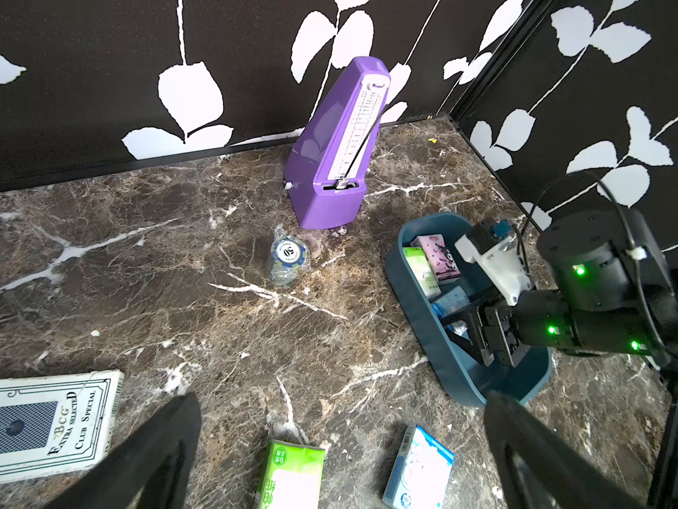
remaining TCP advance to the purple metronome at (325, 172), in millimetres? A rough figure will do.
296 mm.
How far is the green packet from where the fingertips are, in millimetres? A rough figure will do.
214 mm.
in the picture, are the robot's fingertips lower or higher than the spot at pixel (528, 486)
Higher.
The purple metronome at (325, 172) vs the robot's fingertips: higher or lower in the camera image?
Higher.
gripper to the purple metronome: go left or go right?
Left.
